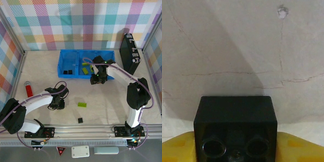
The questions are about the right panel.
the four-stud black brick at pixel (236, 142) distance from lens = 85 millimeters
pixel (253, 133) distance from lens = 82 millimeters
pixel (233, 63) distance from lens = 93 millimeters
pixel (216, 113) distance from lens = 86 millimeters
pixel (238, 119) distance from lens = 83 millimeters
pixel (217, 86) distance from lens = 98 millimeters
